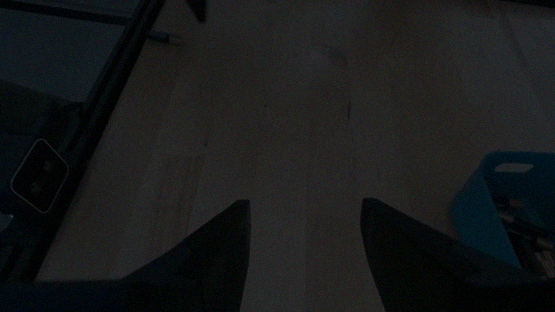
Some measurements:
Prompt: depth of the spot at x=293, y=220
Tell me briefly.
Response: The spot at x=293, y=220 sits about 0.267 metres away.

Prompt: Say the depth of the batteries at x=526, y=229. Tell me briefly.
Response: Depth: 0.270 metres.

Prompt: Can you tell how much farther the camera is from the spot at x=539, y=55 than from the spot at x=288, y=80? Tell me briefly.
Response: It's 0.088 metres farther away.

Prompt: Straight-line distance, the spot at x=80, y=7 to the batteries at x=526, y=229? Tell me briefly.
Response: ~1.986 metres

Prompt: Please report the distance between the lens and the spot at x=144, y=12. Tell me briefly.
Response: Looks like 0.403 metres.

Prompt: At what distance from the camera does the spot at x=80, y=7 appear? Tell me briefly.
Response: It's about 1.631 metres away.

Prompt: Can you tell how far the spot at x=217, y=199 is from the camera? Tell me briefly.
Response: It's about 0.271 metres away.

